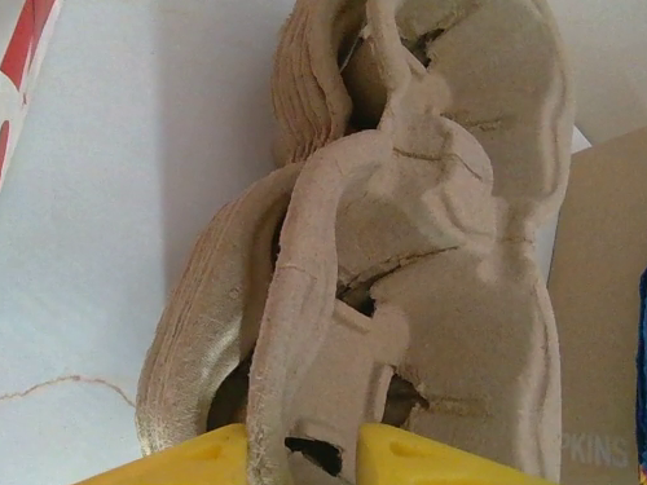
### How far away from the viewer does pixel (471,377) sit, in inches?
Approximately 6 in.

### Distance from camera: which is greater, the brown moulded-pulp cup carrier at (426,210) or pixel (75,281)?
Pixel (75,281), I'd say.

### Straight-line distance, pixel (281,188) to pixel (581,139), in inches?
Roughly 12 in in a straight line.

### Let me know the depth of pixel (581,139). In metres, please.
I'd say 0.35 m.

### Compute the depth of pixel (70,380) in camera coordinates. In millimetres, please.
Roughly 151 mm from the viewpoint.

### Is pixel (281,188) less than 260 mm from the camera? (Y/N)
Y

